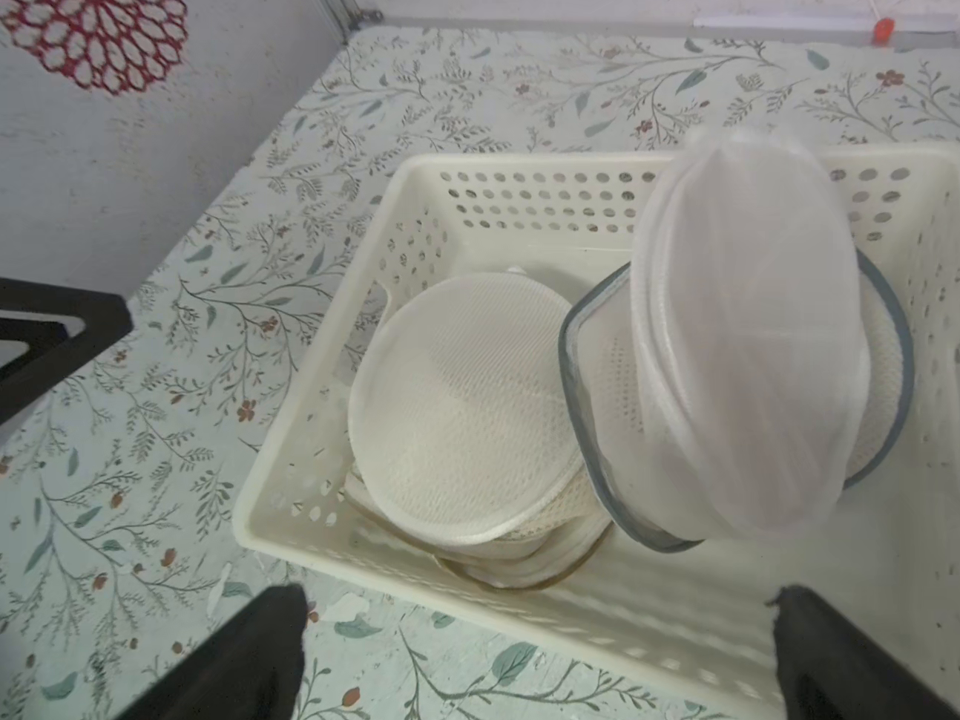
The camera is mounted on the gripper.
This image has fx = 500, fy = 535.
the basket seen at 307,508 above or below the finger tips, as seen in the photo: Above.
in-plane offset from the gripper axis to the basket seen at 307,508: Left: 13.7 centimeters and down: 12.8 centimeters.
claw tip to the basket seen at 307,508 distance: 24.3 centimeters.
